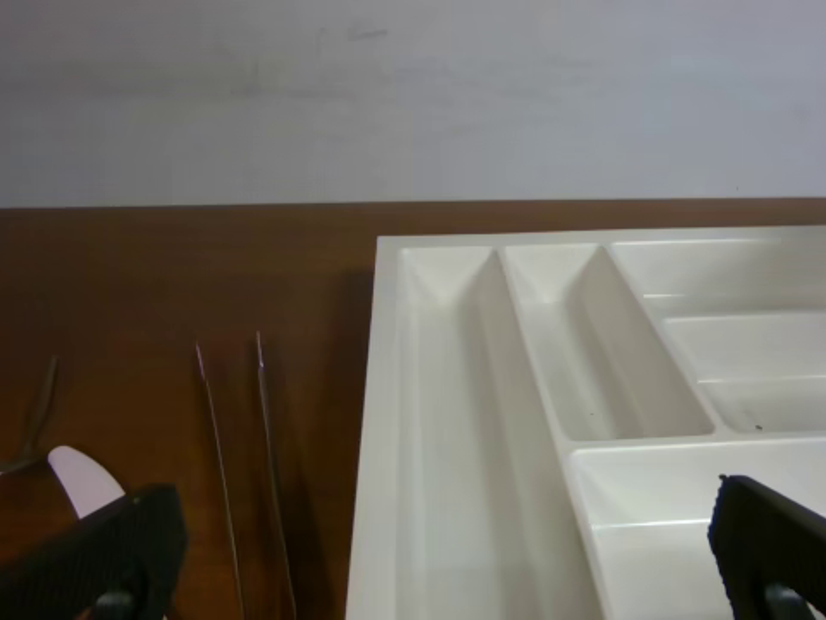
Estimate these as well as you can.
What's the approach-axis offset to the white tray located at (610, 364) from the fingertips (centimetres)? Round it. 25
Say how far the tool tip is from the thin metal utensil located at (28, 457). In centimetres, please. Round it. 33
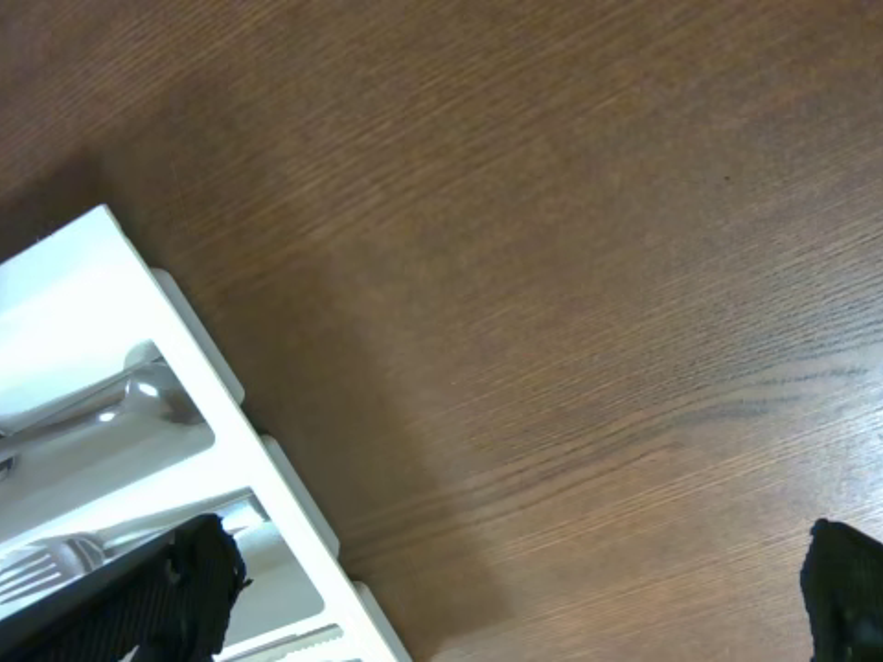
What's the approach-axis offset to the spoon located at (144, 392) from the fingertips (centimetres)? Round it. 22
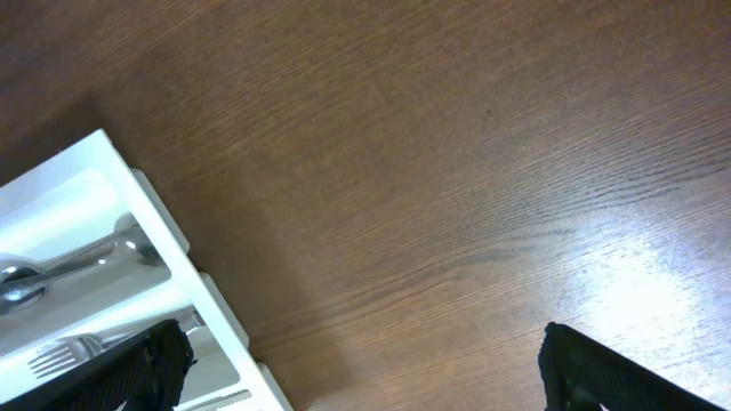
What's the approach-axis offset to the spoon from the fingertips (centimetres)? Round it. 22
